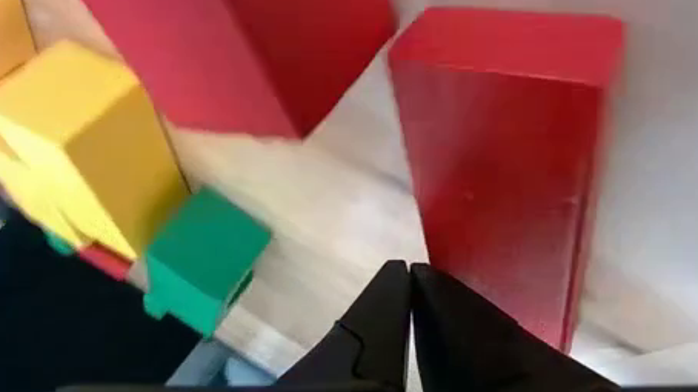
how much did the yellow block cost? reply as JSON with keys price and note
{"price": null, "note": "can't tell the price from a photo"}

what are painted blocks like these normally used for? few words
Building and stacking play

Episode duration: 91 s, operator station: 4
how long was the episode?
The episode lasted 91 s.

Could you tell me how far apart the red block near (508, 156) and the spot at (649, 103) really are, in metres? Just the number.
0.022

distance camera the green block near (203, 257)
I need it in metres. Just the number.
0.166

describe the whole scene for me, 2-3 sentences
Close-up, slightly blurry view of brightly painted red, yellow and green blocks on a pale surface. Black gripper fingers come in from the bottom edge, next to a tall red block on the right. The lower left corner is mostly dark.

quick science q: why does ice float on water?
Ice is less dense than liquid water, so it floats.

